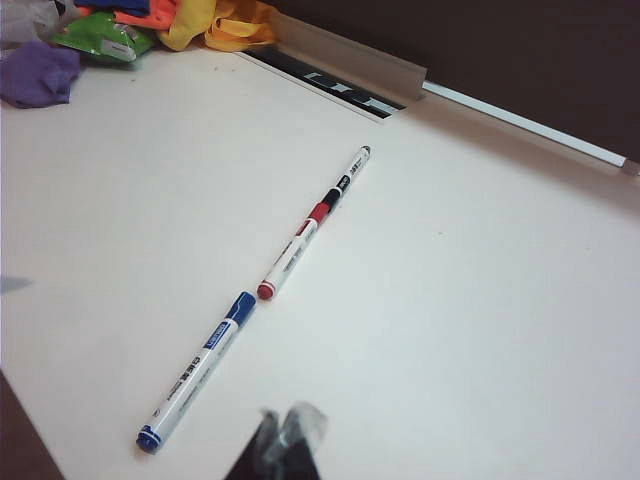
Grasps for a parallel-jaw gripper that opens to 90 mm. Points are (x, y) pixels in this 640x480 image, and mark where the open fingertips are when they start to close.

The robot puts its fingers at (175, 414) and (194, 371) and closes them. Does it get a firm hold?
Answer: No

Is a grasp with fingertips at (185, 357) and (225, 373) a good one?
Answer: Yes

